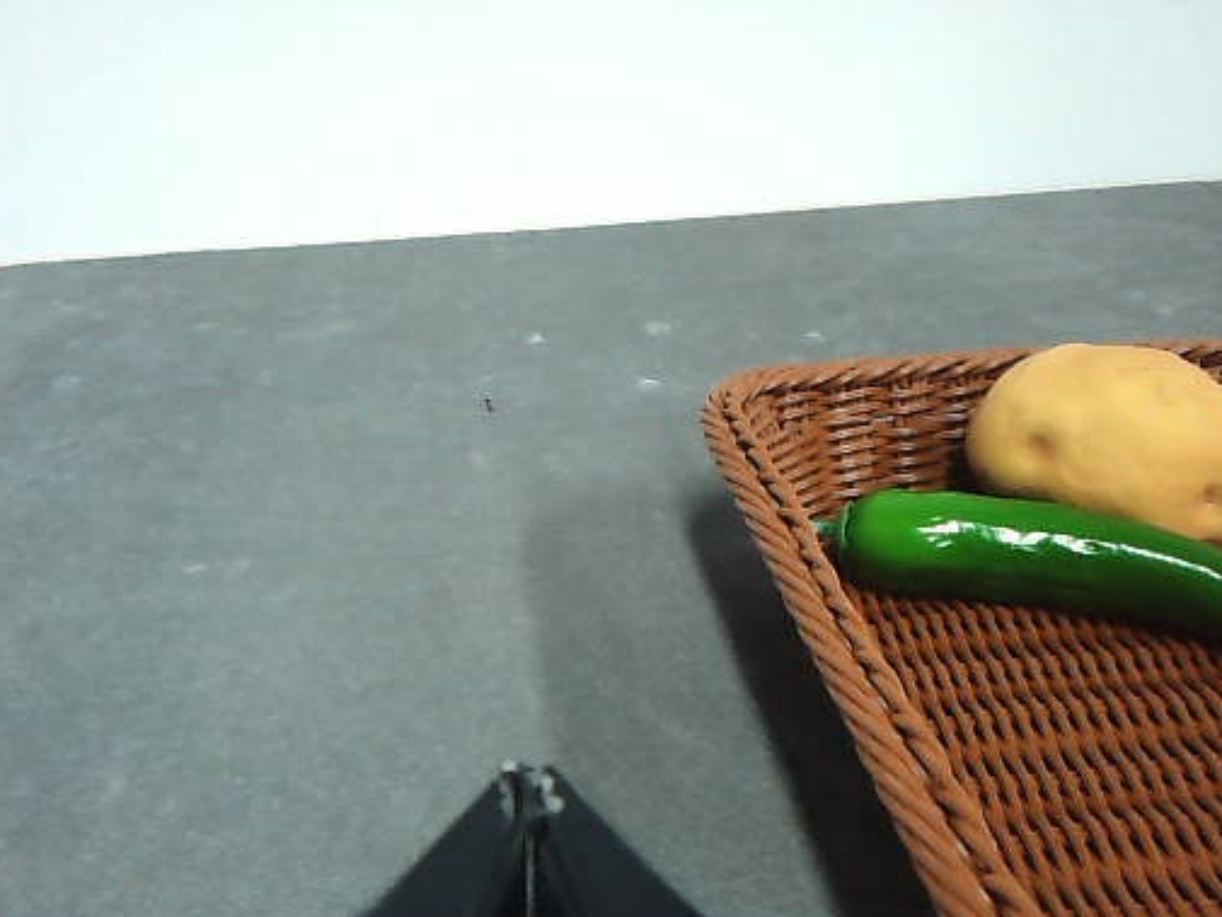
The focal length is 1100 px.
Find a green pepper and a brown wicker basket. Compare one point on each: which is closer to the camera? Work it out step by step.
Green pepper: pixel (971, 545), depth: about 32.5 cm
Brown wicker basket: pixel (1078, 773), depth: about 27.4 cm
Compare the depths: 27.4 < 32.5
Answer: brown wicker basket
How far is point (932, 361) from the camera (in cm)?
37.1
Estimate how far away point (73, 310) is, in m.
0.649
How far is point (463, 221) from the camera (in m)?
0.734
